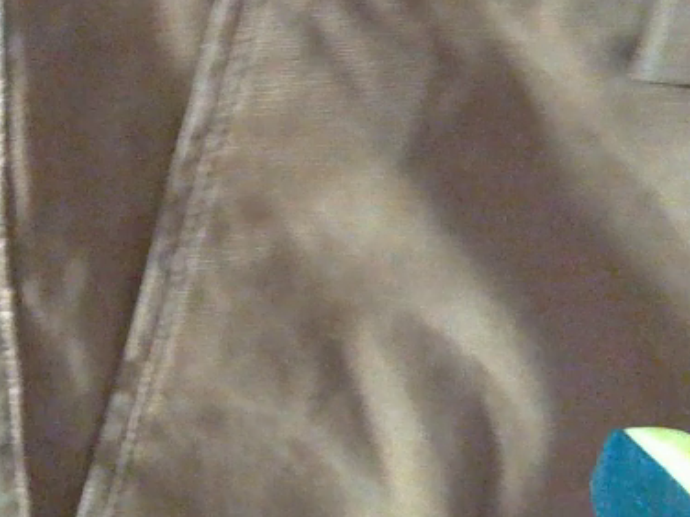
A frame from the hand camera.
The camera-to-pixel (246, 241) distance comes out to 144 mm.
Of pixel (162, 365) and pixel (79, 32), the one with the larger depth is pixel (162, 365).
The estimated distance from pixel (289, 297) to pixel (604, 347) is 74 mm.
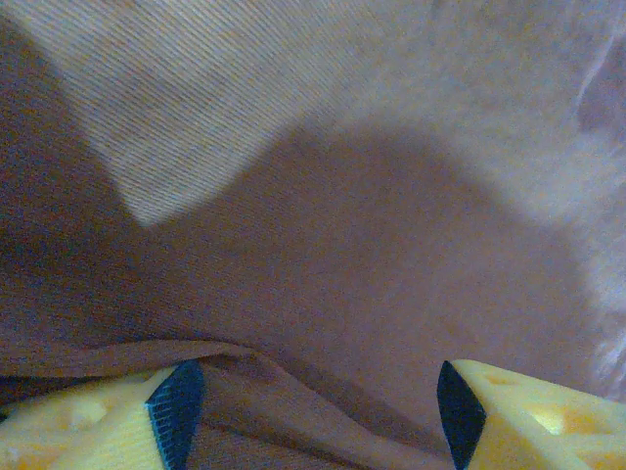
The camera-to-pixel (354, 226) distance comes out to 111 mm.
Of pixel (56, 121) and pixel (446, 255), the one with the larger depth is pixel (446, 255).
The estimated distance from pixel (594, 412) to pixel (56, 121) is 111 mm.
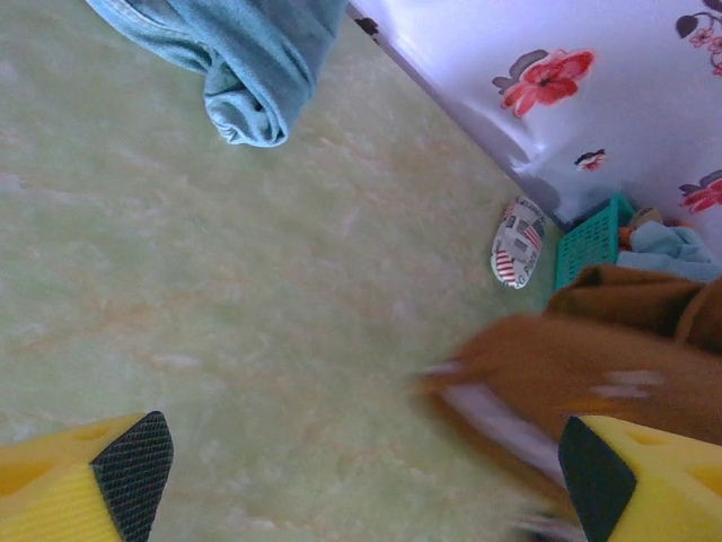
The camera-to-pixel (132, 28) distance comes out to 317 mm.
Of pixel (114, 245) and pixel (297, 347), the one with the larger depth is pixel (297, 347).
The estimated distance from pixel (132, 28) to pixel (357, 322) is 284 mm.
